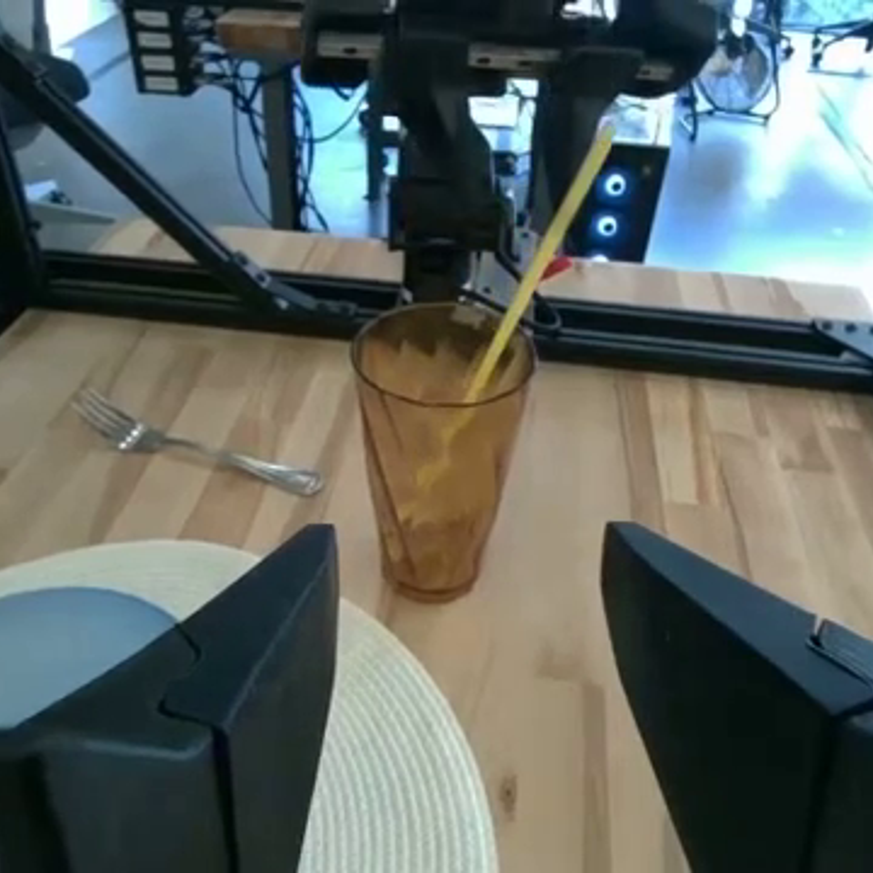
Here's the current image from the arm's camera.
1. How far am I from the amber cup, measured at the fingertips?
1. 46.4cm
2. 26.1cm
2. 26.1cm
